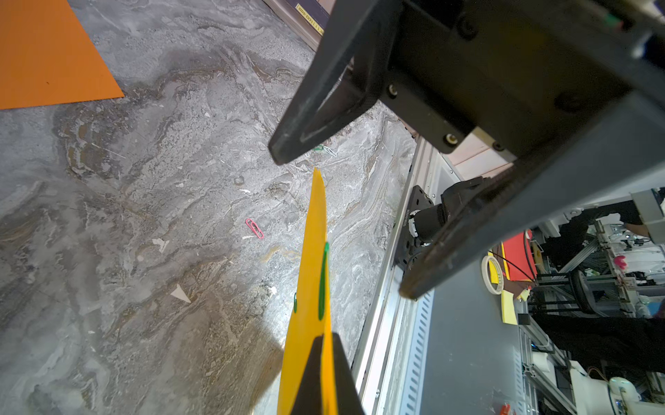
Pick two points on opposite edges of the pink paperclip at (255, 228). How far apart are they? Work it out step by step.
True size ≈ 2.9 cm
Endpoints: (247, 219), (263, 238)
Size in the image = √((263 − 247)² + (238 − 219)²) = 25 px
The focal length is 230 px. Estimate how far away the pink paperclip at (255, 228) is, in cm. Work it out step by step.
Depth = focal length × true size ÷ size in the image = 230 × 2.9 ÷ 25 = 26.7 cm
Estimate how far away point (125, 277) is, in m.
0.198
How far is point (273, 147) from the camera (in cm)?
10.1
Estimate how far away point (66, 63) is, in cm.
21.5
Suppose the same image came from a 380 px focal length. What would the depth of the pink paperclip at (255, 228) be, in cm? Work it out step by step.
Depth = focal length × true size ÷ size in the image = 380 × 2.9 ÷ 25 = 44.1 cm
